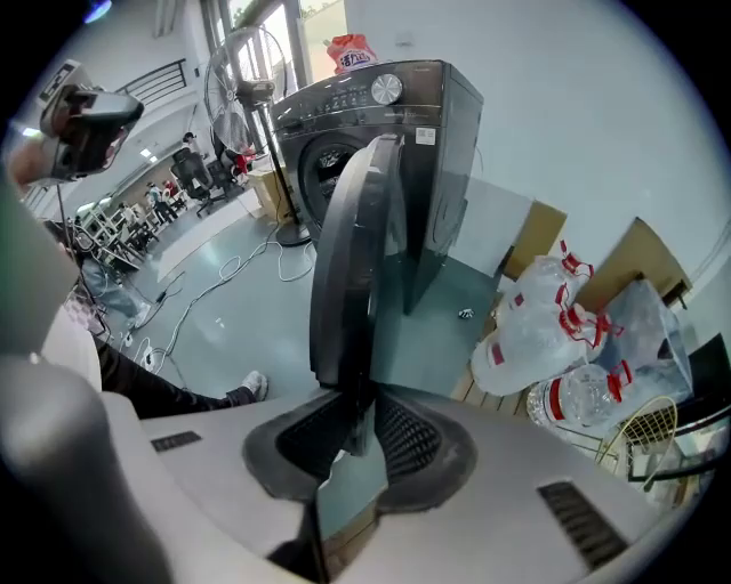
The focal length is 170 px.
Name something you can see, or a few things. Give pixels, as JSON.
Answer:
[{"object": "door", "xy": [348, 261]}, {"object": "washing machine", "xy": [394, 126]}]

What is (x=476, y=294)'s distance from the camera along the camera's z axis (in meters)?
0.815

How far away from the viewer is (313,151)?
0.413 m

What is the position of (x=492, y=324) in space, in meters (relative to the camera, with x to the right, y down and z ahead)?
(0.692, 0.154, 0.811)

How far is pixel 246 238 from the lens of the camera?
1379mm

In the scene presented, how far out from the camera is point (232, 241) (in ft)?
4.593

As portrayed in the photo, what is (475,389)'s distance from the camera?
64.1 cm

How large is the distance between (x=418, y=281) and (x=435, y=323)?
0.267 meters

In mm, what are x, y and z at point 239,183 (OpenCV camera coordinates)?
(-2175, -1951, 2252)

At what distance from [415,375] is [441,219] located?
22.37 inches

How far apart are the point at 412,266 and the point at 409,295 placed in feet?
0.508

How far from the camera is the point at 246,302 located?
93.7 cm

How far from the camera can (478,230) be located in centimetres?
76.2

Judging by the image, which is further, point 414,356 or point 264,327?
point 264,327

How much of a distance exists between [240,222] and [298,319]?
163.0cm

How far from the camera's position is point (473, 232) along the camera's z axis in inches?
30.79

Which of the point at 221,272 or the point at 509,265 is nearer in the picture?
the point at 509,265
